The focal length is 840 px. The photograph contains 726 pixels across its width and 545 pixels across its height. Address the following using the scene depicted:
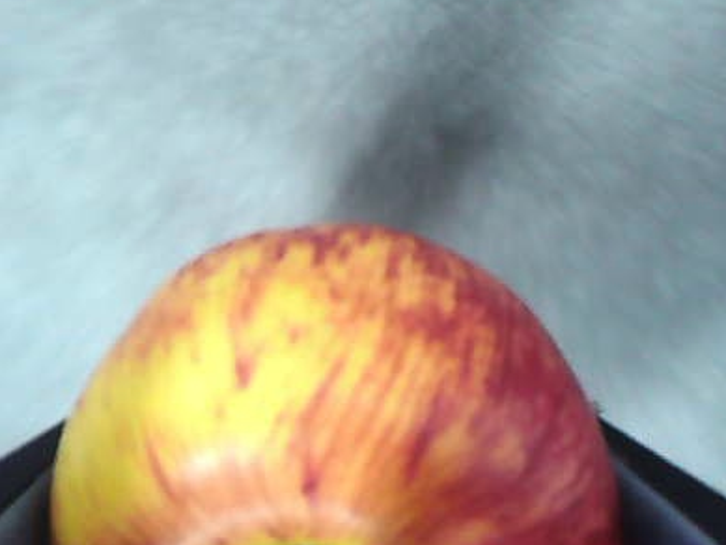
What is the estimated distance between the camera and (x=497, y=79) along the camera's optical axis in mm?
162

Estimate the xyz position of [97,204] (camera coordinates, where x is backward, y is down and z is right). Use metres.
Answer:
(-0.176, -0.014, -0.056)

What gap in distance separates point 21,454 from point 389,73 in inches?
3.81

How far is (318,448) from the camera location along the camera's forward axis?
81mm

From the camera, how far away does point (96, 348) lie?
0.606 ft

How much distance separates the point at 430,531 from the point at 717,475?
0.12 meters

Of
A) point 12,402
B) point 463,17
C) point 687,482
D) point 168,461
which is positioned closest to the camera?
point 168,461

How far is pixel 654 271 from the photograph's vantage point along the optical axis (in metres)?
0.17

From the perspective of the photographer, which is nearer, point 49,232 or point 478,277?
point 478,277

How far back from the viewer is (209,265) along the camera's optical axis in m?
0.10

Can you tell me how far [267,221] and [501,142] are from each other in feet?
0.16

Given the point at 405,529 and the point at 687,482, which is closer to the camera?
the point at 405,529

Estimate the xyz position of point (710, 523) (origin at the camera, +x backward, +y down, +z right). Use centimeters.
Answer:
(-9.6, 2.8, 3.9)

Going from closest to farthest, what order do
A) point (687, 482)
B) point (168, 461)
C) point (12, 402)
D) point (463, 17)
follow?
point (168, 461) < point (687, 482) < point (463, 17) < point (12, 402)

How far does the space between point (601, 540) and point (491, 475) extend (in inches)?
0.72

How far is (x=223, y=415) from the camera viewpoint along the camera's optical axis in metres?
0.08

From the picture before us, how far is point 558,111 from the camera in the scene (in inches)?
6.41

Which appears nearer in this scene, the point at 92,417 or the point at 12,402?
the point at 92,417

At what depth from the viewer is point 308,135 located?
168 millimetres

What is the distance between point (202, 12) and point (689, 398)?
0.12m

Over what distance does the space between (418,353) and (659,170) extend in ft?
0.32

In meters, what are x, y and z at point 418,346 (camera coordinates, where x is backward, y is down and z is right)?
(-0.086, 0.008, 0.006)

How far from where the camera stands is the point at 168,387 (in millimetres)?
85
